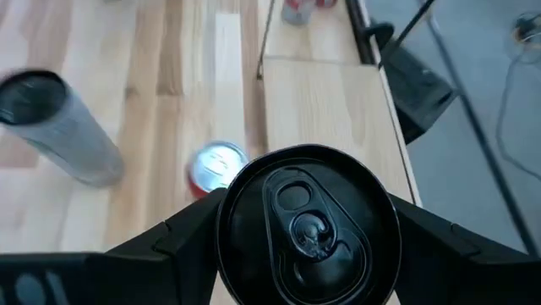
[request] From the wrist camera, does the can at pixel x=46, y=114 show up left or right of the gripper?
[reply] I'd say left.
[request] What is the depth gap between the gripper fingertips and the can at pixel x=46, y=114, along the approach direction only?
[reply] Estimated 11 centimetres.
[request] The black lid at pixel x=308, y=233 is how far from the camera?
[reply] 8 centimetres, roughly.
